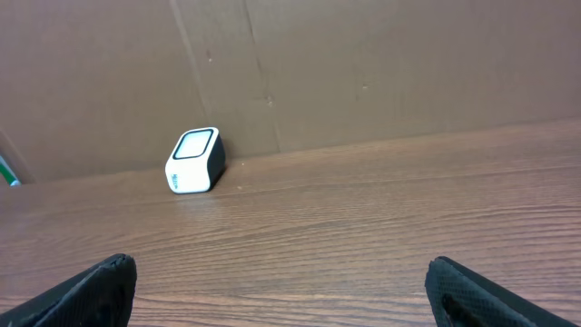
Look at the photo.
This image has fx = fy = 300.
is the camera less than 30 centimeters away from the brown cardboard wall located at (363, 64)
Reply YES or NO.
NO

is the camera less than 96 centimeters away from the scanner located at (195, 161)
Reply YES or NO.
YES

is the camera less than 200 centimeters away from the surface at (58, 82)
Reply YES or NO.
YES

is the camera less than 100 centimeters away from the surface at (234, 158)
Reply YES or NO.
YES

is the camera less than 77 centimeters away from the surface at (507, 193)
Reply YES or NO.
YES

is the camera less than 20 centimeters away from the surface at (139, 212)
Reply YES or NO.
NO

